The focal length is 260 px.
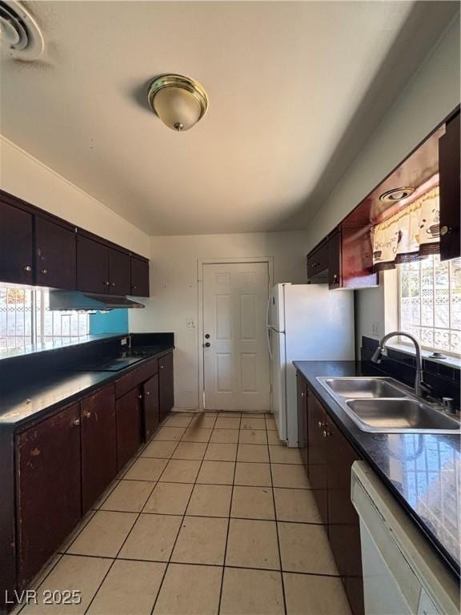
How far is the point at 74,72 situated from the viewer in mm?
1083

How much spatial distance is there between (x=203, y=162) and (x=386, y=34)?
1.12 m

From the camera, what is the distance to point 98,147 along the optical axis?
1589mm

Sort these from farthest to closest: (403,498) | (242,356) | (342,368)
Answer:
1. (242,356)
2. (342,368)
3. (403,498)

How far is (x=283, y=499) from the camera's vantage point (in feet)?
6.20

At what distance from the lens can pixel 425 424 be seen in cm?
138

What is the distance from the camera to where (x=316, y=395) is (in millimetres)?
1658

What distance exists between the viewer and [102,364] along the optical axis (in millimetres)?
2443

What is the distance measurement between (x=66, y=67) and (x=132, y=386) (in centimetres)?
216

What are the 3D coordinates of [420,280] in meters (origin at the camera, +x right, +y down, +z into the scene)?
(1.32, -0.19, 1.79)

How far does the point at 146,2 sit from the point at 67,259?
162cm

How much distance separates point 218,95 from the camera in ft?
4.00

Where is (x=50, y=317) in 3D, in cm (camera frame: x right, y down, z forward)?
(-231, 13, 330)

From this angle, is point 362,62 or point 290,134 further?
point 290,134

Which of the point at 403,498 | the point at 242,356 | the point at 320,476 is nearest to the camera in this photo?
the point at 403,498

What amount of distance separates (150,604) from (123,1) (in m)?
2.45

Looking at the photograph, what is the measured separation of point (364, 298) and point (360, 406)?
47.5 inches

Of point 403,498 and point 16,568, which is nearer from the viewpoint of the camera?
point 403,498

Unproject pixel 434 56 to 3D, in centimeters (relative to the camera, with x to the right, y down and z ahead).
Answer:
(77, -95, 98)

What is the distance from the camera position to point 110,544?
1549 mm

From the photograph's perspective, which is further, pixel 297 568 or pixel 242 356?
pixel 242 356

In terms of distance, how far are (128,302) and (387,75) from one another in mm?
2623

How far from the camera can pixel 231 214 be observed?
2.80 metres
